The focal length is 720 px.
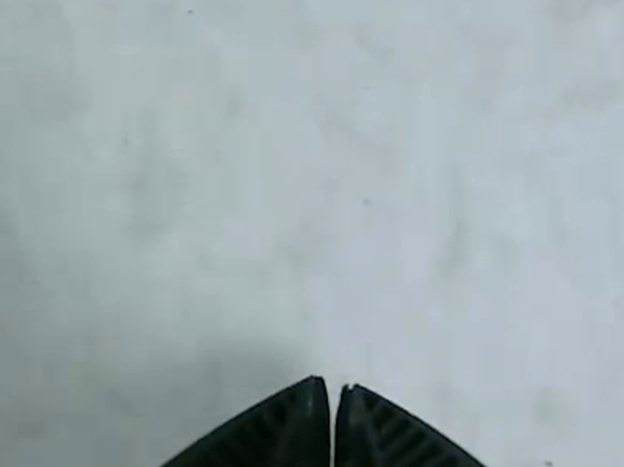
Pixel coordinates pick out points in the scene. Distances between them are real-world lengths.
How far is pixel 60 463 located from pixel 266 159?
0.070 meters

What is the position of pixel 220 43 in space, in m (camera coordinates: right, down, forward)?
(-0.019, -0.039, 0.154)

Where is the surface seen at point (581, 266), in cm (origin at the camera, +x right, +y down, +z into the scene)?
(5.5, 0.7, 14.4)

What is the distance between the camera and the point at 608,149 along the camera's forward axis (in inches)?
5.87

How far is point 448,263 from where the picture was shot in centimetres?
14.4

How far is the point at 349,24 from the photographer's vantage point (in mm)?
155

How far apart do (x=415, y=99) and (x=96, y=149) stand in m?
0.065

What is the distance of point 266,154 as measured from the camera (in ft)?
0.487

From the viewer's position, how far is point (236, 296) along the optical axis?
14.2 cm

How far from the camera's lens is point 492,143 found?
14.9cm

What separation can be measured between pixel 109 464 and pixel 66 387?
1.6 centimetres

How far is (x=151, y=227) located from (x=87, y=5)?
0.159 ft

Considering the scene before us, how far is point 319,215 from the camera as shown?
0.477ft

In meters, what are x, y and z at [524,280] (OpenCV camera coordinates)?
(0.043, 0.009, 0.143)

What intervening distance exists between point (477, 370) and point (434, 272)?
0.070 feet

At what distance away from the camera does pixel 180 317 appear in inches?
5.54

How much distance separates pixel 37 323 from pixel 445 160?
86 mm

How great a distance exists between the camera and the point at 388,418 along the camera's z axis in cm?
11.4
